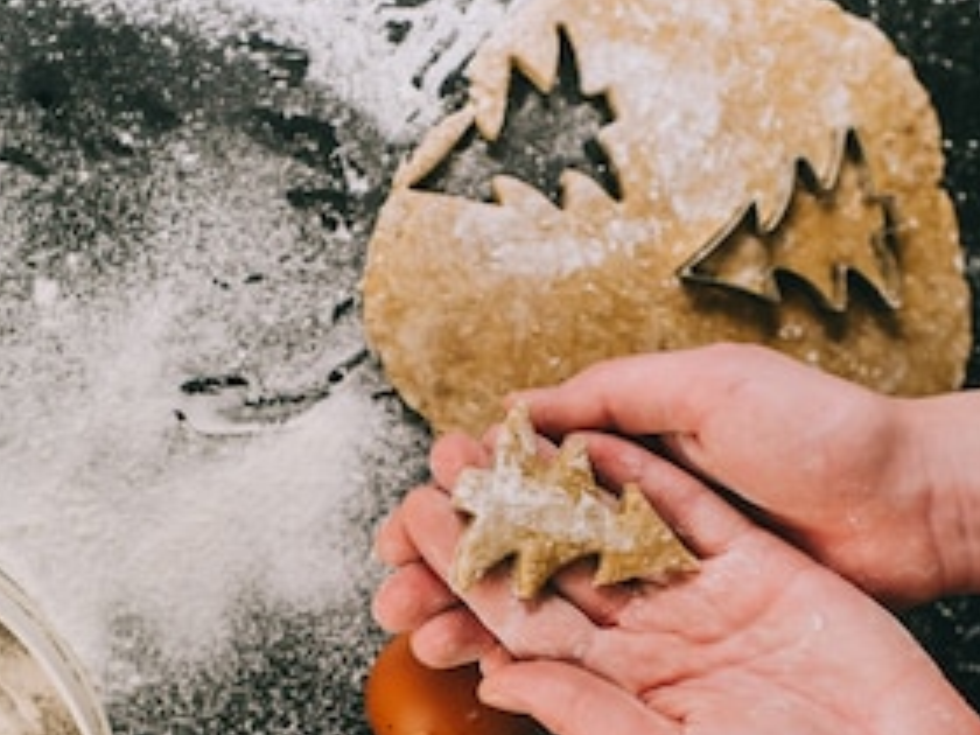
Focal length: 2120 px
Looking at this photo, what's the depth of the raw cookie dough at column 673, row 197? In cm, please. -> 70.4cm
